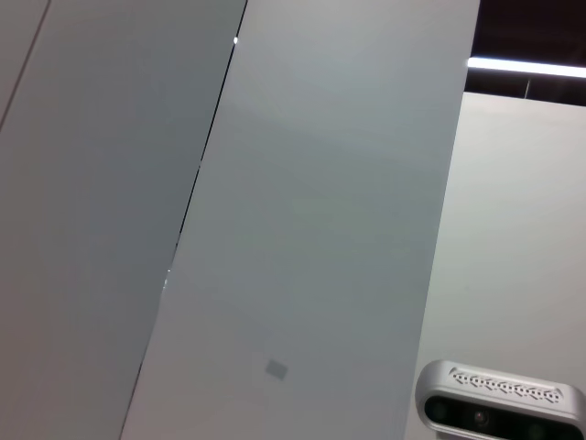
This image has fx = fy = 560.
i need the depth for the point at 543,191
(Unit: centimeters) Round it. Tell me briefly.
The distance between the lens and the point at 543,191 is 249 cm.
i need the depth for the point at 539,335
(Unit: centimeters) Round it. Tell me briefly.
The distance between the lens and the point at 539,335 is 238 cm.
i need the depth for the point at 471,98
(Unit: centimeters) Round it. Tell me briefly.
The distance between the lens and the point at 471,98 is 267 cm.
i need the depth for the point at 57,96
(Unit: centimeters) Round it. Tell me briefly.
The distance between the lens and the point at 57,96 is 55 cm.
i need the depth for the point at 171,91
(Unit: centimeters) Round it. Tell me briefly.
The distance between the lens and the point at 171,91 is 77 cm.
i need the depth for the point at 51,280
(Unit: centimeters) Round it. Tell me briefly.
The distance between the lens and the point at 51,280 is 59 cm.
